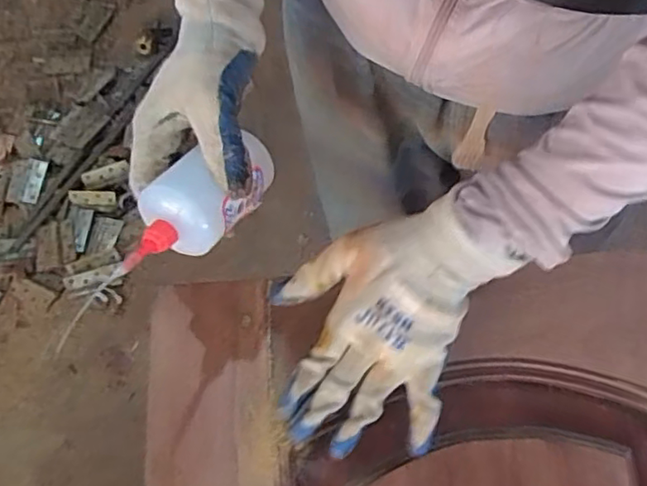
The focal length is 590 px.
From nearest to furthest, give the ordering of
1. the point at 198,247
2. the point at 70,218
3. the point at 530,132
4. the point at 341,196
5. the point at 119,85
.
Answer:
1. the point at 198,247
2. the point at 530,132
3. the point at 341,196
4. the point at 70,218
5. the point at 119,85

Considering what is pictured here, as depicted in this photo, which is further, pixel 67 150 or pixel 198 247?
pixel 67 150

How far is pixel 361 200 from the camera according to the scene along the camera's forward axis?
639 mm

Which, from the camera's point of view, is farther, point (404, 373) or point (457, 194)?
point (404, 373)

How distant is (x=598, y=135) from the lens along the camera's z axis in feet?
1.017

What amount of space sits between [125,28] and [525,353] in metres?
1.457

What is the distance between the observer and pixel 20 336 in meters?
1.264

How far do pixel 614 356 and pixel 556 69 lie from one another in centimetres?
21.9

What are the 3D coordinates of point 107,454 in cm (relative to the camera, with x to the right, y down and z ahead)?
(-39.7, 40.1, 115.5)

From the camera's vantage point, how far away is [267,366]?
1.460 feet

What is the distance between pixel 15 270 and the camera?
1307mm

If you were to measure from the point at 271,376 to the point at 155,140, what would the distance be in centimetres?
18.2

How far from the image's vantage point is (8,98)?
59.80 inches

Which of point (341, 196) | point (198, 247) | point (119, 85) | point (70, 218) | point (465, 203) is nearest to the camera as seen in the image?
point (465, 203)

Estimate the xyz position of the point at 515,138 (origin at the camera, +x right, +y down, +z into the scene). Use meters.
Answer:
(0.155, -0.084, 0.461)

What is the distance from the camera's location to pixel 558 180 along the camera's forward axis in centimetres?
32.5

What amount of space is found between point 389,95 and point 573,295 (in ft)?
0.735

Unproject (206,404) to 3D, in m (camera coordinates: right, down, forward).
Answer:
(-0.082, 0.117, 0.436)

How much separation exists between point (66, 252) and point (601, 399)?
1161 mm

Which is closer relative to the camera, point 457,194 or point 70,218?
point 457,194

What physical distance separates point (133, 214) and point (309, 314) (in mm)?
989

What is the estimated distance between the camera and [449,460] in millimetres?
407

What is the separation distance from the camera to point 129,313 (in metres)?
1.263
